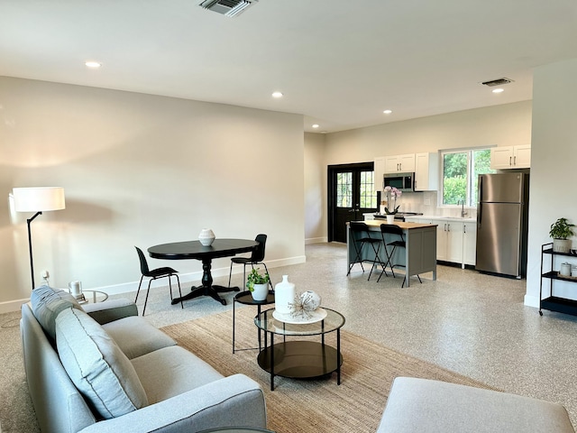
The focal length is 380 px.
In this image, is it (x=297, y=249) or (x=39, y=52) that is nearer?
(x=39, y=52)

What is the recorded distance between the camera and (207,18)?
3.05 m

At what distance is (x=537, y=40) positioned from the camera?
3.55m

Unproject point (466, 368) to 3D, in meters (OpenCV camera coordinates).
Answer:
(1.39, 1.18, 2.98)

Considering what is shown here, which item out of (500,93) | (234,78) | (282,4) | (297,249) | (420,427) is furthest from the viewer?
(297,249)

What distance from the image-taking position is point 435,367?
2.98 meters

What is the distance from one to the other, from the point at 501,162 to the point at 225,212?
455 cm

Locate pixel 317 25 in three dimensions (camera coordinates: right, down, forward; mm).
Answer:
(245, -1594, 3193)

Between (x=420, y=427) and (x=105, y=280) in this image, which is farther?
(x=105, y=280)

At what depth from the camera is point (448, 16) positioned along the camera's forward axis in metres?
3.04

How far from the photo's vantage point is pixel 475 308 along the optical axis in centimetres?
447

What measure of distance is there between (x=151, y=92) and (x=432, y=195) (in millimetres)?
5341

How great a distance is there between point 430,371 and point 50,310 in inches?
103

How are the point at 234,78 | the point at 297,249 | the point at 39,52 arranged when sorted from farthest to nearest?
1. the point at 297,249
2. the point at 234,78
3. the point at 39,52

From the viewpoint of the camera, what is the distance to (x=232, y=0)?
2717 mm

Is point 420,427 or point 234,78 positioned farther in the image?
point 234,78

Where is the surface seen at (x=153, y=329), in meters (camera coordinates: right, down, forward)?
(-0.94, 0.79, 2.66)

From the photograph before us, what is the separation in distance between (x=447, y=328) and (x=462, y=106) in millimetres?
4258

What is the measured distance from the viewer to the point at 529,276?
4.56 metres

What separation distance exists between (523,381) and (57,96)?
18.8ft

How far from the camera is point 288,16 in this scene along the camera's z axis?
302cm

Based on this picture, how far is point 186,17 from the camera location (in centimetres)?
303

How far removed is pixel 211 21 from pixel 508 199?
502 centimetres
